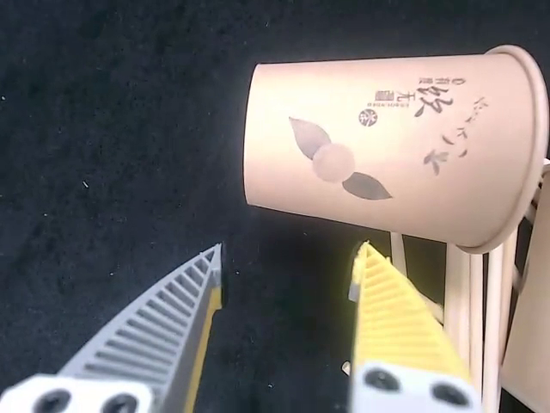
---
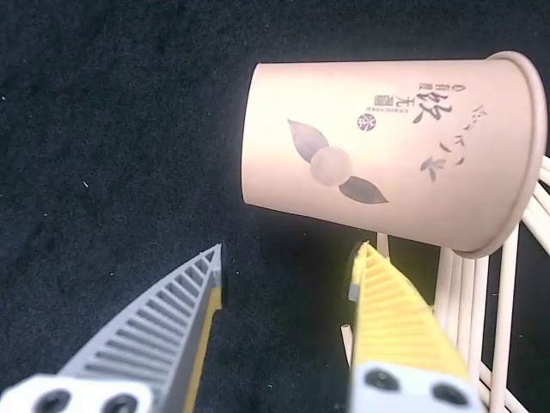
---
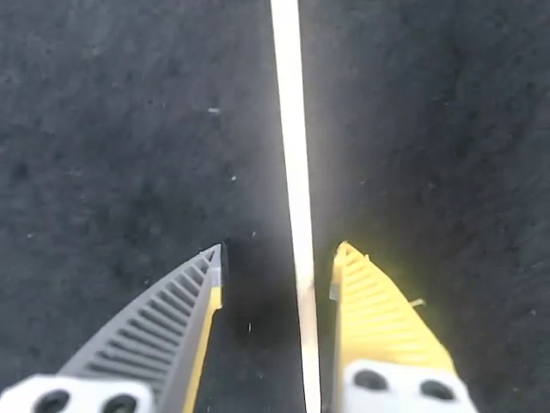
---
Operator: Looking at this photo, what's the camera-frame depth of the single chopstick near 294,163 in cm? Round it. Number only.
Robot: 11
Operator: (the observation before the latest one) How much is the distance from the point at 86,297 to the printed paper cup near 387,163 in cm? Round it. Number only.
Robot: 14
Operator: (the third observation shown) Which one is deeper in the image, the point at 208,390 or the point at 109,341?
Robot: point at 208,390
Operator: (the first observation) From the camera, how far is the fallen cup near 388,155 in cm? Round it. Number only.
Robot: 12
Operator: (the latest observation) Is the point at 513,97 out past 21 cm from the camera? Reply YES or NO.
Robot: NO
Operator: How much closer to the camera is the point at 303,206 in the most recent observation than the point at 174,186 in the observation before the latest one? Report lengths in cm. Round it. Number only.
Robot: 6
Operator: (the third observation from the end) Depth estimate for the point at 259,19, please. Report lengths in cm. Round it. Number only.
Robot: 19
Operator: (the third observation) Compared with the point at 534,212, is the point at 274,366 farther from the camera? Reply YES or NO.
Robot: YES
